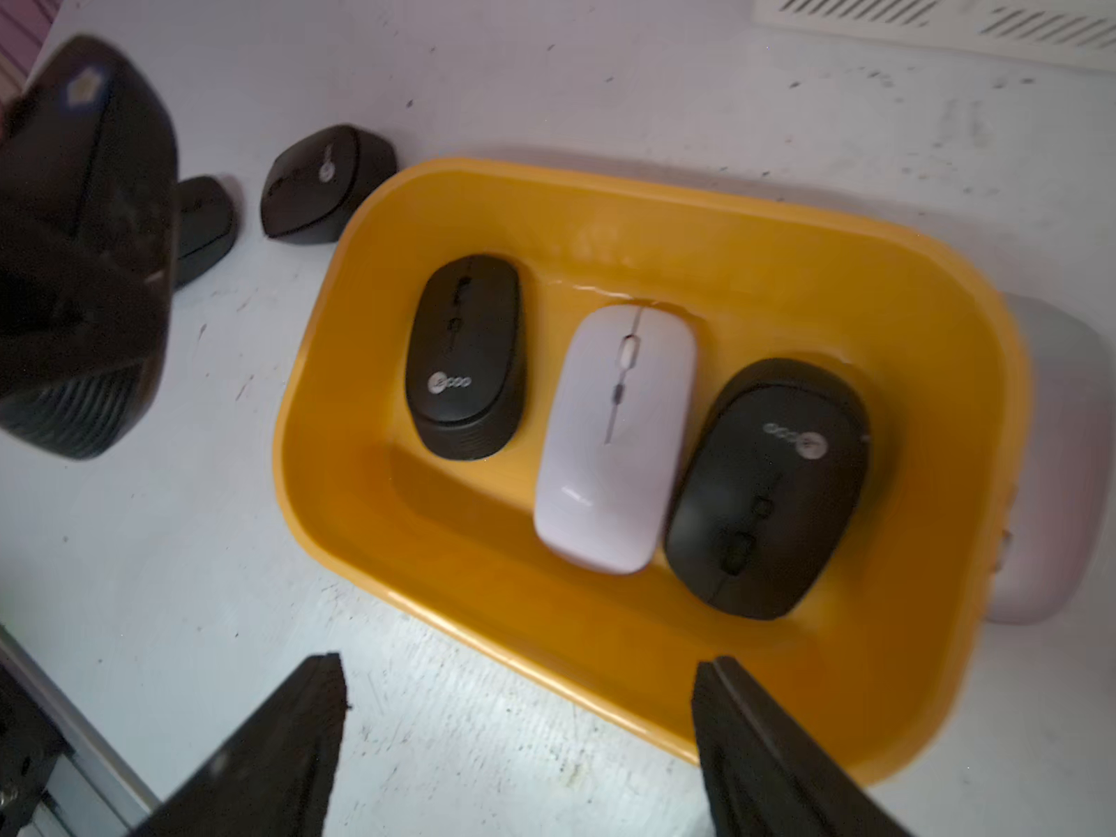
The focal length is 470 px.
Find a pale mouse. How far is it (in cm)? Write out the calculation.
Location: (1054, 462)
Endpoints: (1045, 618), (1063, 312)
Span in pixels = √((1063 - 1045)² + (618 - 312)²) = 307 px
Real span ≈ 11.0 cm
Distance from the camera = focal length × real span / span in pixels = 470 × 11.0 / 307 = 16.8 cm
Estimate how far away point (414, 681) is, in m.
0.236
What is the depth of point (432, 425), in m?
0.223
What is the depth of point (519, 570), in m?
0.211
